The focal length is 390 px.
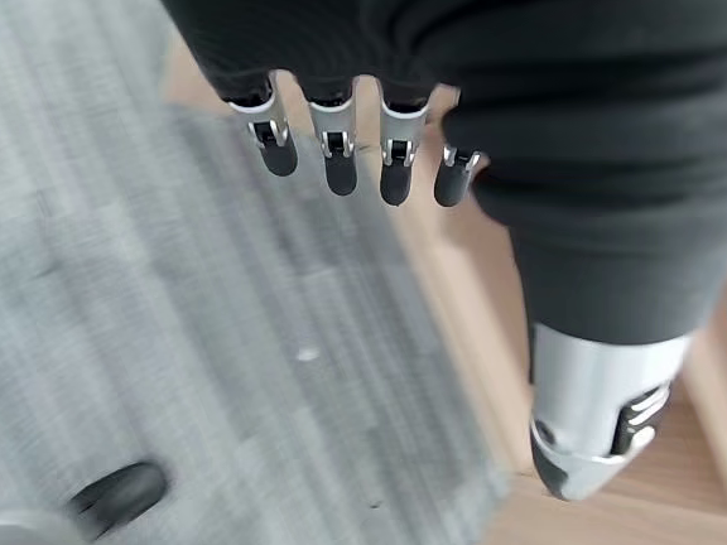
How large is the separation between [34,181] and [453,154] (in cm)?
62.4

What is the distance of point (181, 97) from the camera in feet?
2.223

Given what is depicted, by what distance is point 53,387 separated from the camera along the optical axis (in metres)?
0.494

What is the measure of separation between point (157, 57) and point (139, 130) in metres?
0.140

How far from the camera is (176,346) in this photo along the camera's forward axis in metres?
0.578

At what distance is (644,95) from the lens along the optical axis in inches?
1.77

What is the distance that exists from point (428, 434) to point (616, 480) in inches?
13.75

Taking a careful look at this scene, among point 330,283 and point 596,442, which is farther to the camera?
point 330,283

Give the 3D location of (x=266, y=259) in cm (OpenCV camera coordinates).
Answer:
(-16.6, -2.2, 68.7)

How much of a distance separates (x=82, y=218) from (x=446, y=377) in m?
0.701

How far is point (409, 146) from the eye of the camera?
0.536ft

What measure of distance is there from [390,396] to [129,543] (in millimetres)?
452

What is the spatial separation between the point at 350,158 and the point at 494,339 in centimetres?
76.6

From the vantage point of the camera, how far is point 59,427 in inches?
19.13

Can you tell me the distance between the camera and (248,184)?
0.704 meters

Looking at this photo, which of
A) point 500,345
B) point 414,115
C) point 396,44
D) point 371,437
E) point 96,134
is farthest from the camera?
point 500,345

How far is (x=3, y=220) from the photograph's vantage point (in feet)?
1.690

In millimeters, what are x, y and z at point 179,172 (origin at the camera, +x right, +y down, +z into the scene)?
(-292, -159, 648)

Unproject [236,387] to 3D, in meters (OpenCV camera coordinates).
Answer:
(-0.197, 0.180, 0.606)

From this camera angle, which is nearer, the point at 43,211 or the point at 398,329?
the point at 43,211

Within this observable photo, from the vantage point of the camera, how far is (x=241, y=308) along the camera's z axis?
642 millimetres

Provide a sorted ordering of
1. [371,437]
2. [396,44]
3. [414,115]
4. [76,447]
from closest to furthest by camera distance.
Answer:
[396,44]
[414,115]
[76,447]
[371,437]

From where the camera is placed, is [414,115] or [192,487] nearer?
[414,115]
